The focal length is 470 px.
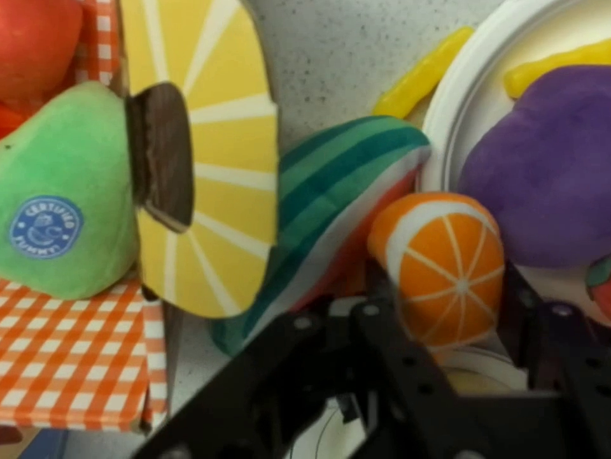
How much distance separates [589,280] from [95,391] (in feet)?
0.62

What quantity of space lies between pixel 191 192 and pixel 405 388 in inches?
2.57

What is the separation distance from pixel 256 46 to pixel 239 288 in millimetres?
53

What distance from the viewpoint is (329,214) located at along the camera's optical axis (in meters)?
0.16

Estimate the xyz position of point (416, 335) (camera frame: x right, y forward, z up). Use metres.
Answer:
(0.036, 0.148, -0.034)

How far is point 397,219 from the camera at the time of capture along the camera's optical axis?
0.15m

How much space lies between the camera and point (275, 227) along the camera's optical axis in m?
0.10

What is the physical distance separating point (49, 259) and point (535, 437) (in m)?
0.16

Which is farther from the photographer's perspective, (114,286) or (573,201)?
(114,286)

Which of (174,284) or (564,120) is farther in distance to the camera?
(564,120)

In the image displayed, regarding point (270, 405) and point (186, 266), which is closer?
point (270, 405)

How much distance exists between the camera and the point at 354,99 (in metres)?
0.20

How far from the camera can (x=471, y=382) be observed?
21.8 centimetres

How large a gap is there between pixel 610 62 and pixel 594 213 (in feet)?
0.24

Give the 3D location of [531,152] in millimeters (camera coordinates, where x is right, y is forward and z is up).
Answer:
(78, 155, 27)

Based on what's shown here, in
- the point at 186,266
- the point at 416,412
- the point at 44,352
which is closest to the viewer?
the point at 416,412

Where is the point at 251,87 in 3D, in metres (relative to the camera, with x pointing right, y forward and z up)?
(-0.011, 0.095, 0.028)

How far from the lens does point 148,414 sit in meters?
0.15

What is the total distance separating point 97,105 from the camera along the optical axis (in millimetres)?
169

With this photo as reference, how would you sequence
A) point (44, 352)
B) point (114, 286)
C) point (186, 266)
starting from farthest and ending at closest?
point (114, 286), point (44, 352), point (186, 266)

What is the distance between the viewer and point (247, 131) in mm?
98

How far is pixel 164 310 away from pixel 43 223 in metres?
0.06

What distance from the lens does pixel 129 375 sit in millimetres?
161
